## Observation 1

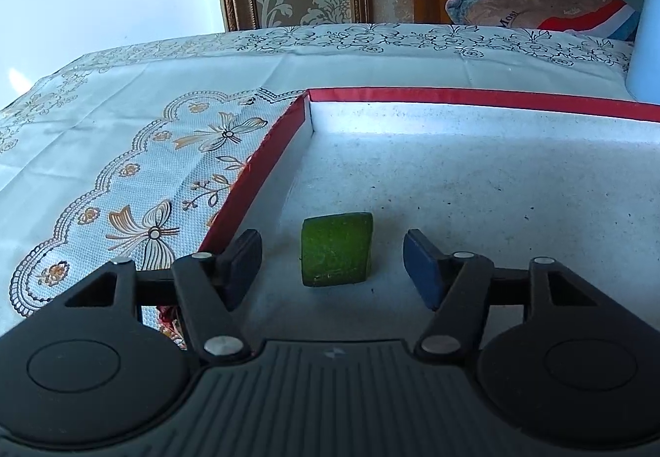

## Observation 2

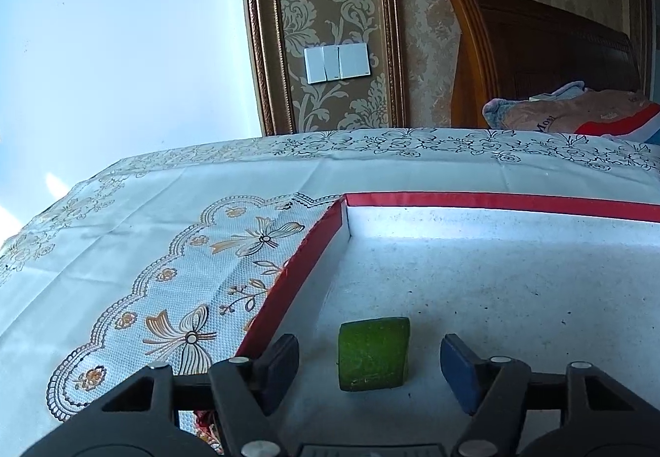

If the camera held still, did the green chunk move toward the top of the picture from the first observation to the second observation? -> no
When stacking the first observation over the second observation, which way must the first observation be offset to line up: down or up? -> down
